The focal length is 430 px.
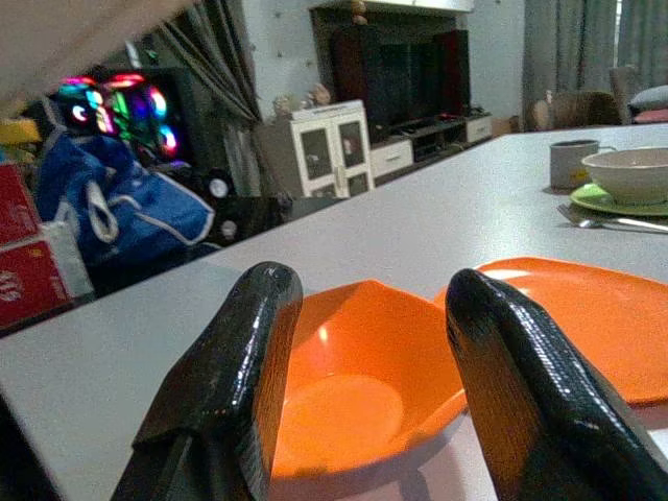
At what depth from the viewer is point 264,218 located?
1.00 m

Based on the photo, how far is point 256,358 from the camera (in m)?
0.07

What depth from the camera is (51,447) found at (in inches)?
12.44

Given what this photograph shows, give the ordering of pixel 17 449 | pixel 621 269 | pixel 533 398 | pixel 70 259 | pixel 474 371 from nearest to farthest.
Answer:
1. pixel 533 398
2. pixel 474 371
3. pixel 17 449
4. pixel 621 269
5. pixel 70 259

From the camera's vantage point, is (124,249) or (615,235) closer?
(615,235)

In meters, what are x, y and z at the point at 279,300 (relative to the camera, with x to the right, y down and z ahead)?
(-0.011, 0.010, 0.082)

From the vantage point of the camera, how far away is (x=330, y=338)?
1.153 ft

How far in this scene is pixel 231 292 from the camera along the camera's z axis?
3.32 inches

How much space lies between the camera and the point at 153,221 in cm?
76.1

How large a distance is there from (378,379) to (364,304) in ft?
0.22

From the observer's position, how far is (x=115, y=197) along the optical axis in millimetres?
728

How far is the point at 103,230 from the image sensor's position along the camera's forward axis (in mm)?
672

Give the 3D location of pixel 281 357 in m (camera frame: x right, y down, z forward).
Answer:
(-0.011, 0.021, 0.084)

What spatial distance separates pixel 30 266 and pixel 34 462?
14.25 inches

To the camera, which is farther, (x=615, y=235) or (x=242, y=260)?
(x=242, y=260)

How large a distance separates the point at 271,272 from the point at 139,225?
732mm

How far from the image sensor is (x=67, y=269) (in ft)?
2.05

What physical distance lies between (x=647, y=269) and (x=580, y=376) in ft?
1.46

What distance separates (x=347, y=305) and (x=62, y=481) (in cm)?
23.4

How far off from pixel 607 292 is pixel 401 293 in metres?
0.19

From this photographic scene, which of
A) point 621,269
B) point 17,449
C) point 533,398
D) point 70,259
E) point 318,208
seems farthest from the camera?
point 318,208

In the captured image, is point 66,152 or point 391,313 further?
point 66,152

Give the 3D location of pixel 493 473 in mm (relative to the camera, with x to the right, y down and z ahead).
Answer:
(29, 42, 80)
